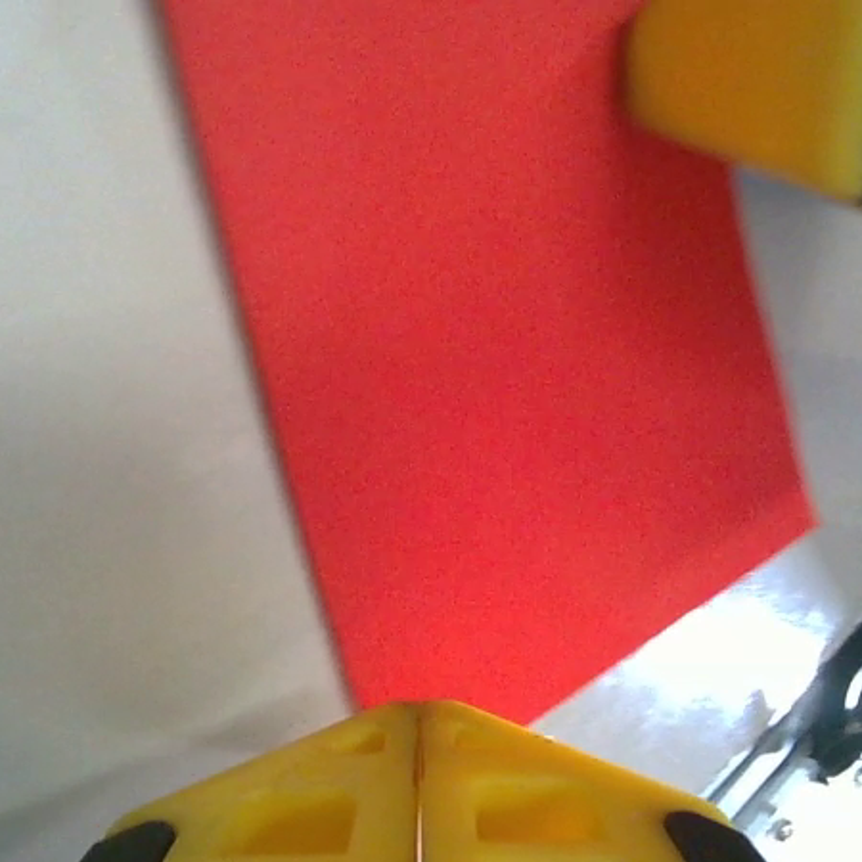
Based on the wrist camera, what up or down move of the end effector aligns it with the red paper sheet at (493,288)? Round it.
Answer:
up 5 cm
Suppose you drive the end effector forward by 1.6 cm. Would you still come up short of the red paper sheet at (493,288)? Write 1 for yes and 0 for no.
Answer:
1
how far sideways is the red paper sheet at (493,288) from the tool tip
Round it.
Answer:
right 1 cm
